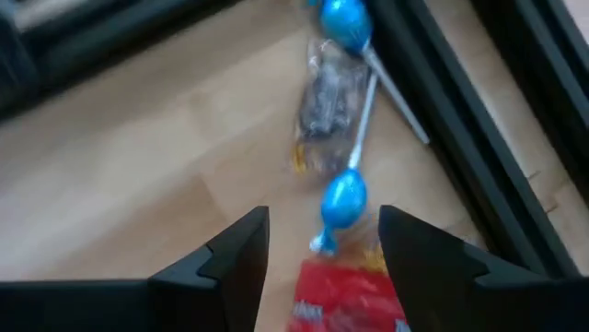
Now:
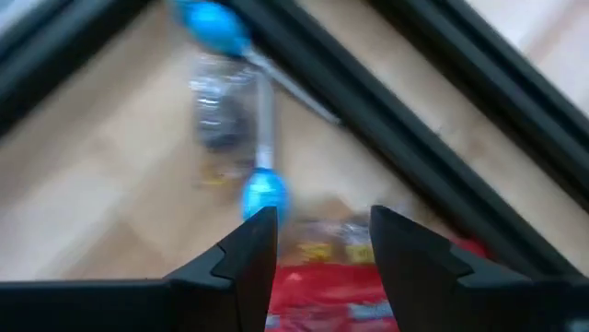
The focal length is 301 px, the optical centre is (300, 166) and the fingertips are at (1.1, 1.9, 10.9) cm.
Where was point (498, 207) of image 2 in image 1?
[563, 264]
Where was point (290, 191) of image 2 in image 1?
[366, 197]
